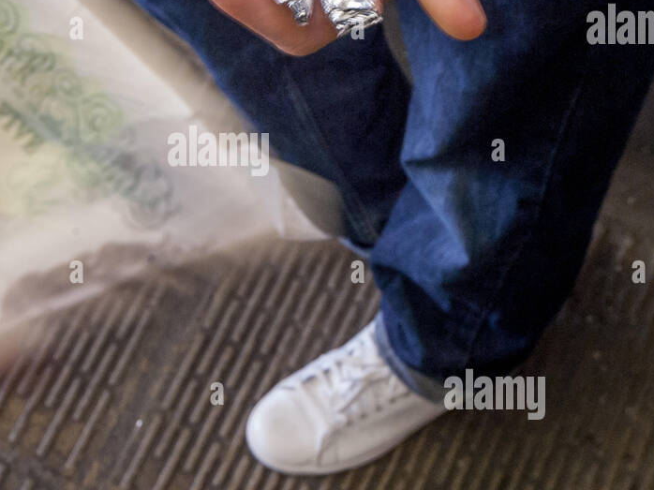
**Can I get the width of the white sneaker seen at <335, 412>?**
0.12 metres

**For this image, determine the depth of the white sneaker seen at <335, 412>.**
1.29 metres

